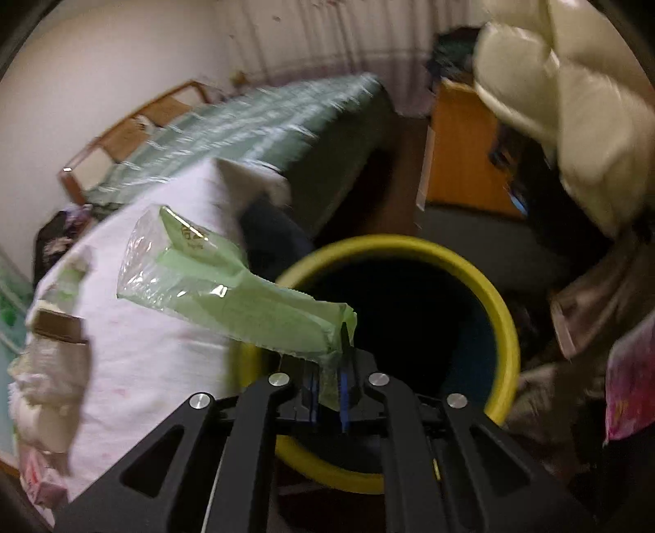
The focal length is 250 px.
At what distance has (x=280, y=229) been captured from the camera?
1.617 feet

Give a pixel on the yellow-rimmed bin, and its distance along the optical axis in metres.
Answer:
(497,311), 0.176 metres

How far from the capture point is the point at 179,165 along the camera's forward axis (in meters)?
1.05

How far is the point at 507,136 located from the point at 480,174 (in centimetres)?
12.9

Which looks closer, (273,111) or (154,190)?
(154,190)

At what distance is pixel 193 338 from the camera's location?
0.17m

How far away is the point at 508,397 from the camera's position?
0.424ft

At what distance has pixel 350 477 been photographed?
12.4 cm

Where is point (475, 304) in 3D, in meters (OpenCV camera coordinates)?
(0.141, 0.035, 0.205)

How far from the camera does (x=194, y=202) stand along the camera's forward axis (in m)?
0.29

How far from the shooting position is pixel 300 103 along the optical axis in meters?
1.19

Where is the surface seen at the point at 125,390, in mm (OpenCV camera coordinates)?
(-170, 105, 143)

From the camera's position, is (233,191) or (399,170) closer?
(233,191)

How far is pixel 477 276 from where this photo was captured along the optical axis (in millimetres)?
203

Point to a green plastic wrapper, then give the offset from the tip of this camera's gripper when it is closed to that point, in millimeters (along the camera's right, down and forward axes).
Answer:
[229,291], offset (-34, -28, -47)

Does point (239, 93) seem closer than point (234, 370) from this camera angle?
No

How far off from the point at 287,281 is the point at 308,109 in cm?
107.6

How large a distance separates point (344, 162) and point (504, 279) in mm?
883

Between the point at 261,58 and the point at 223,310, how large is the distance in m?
3.39
